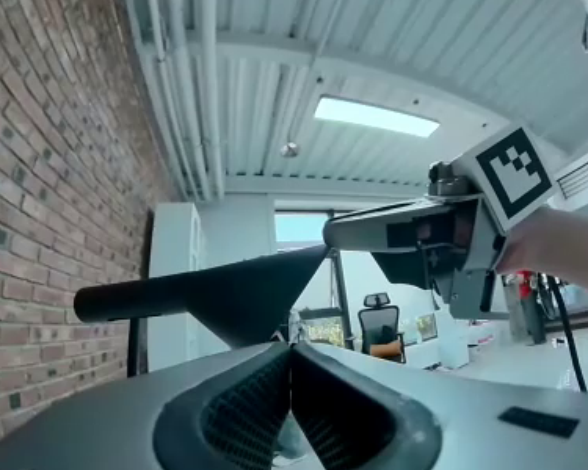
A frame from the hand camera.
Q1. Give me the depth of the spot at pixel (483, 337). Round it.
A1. It's 313 centimetres away.

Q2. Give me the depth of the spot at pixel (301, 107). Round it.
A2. It's 207 centimetres away.

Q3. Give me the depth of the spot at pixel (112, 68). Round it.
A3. It's 78 centimetres away.

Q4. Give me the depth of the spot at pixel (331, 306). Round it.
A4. It's 324 centimetres away.

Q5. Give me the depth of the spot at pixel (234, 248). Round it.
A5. It's 279 centimetres away.

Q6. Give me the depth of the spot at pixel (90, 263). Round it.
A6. It's 78 centimetres away.

